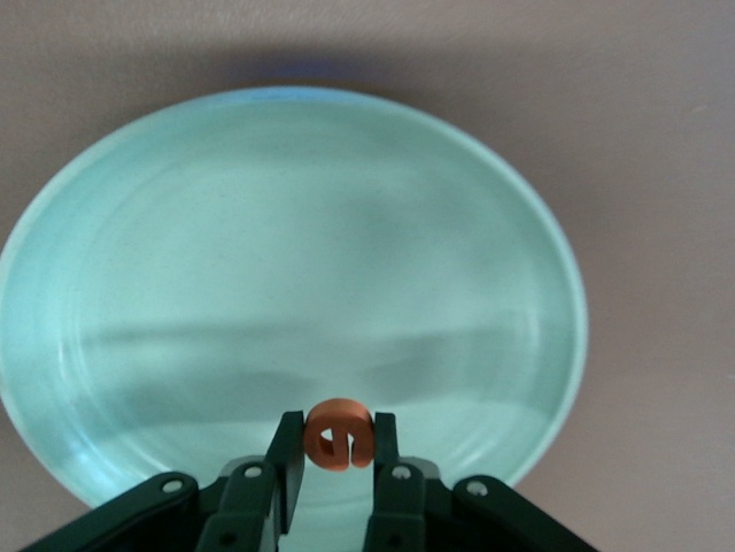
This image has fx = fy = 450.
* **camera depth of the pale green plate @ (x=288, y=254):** 6.1in.
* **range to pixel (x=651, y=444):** 8.6in.
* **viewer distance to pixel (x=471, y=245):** 6.2in.
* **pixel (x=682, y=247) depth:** 6.7in.
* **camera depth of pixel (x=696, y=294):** 7.1in.
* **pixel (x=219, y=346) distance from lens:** 6.6in.
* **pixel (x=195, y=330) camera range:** 6.5in.
